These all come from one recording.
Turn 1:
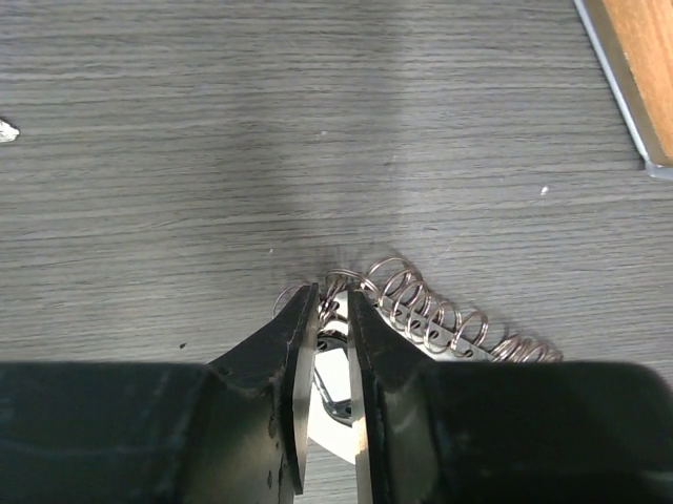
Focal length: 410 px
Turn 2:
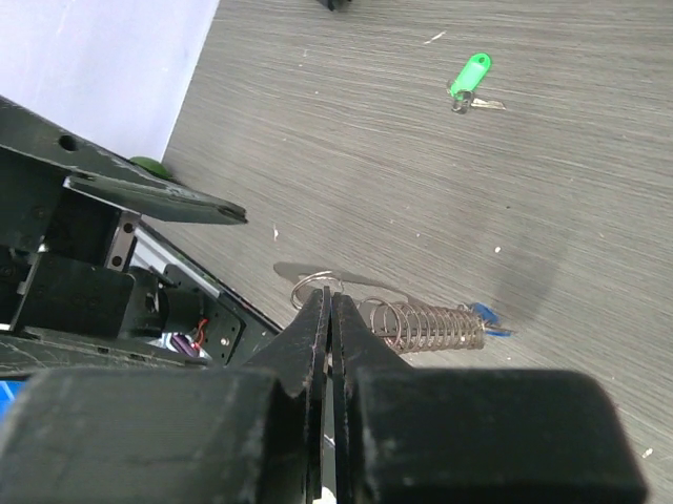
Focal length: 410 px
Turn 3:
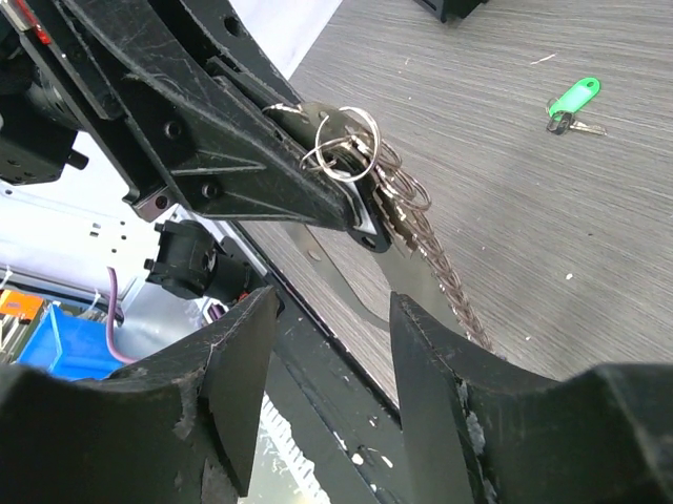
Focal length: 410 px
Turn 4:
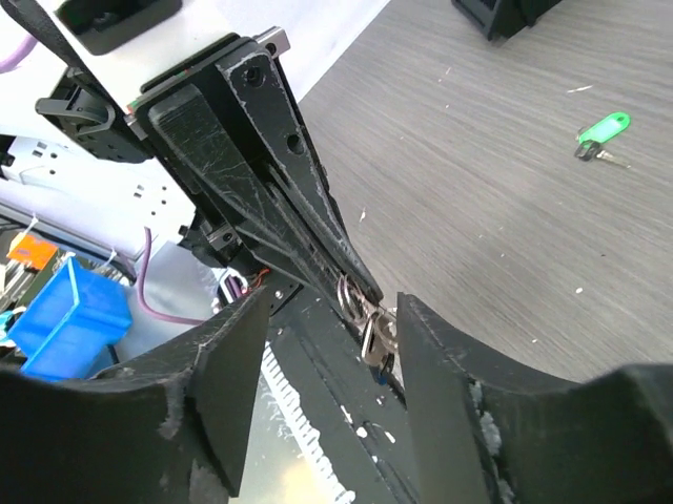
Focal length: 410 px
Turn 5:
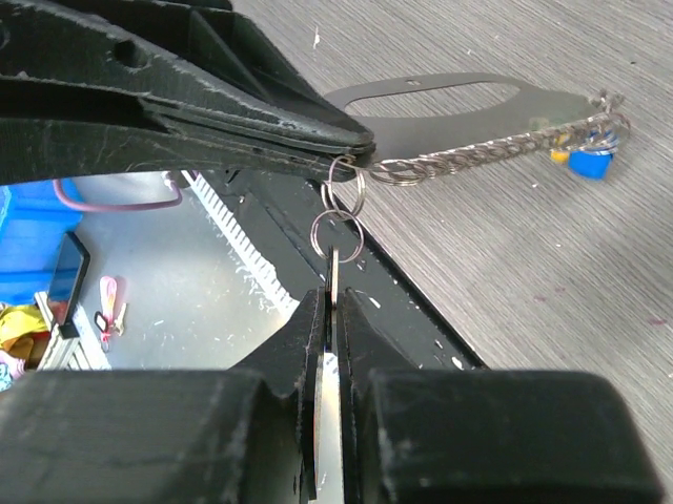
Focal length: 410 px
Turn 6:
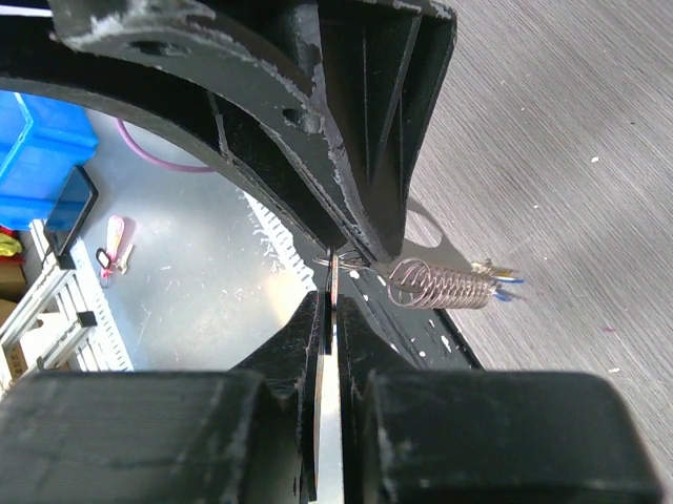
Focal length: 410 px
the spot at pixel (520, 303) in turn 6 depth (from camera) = 0.389 m
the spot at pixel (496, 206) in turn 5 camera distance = 0.332 m
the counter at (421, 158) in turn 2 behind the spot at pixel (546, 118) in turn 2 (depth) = 0.065 m
